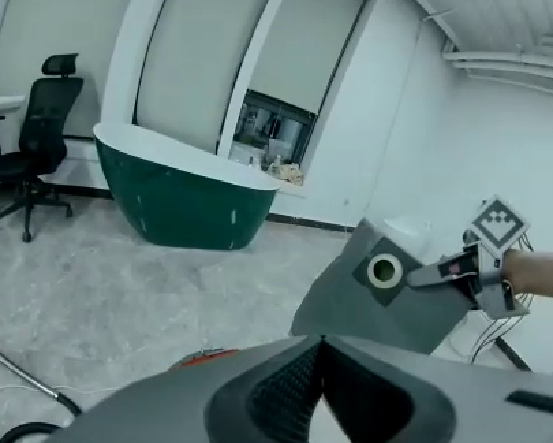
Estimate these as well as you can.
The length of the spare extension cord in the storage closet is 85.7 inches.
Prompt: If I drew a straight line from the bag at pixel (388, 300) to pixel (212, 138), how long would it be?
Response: 1.94 m.

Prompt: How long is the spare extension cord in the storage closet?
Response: The spare extension cord is 85.7 inches long.

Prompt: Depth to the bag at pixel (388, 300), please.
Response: 0.29 m.

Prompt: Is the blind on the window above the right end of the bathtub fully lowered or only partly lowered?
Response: It is only partly lowered, leaving some of the glass uncovered at the bottom.

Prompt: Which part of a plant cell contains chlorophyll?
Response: The chloroplast

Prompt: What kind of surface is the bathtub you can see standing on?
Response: A grey, marble-look floor

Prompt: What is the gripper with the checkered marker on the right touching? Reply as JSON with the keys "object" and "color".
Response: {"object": "flat bag with a round opening", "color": "grey"}

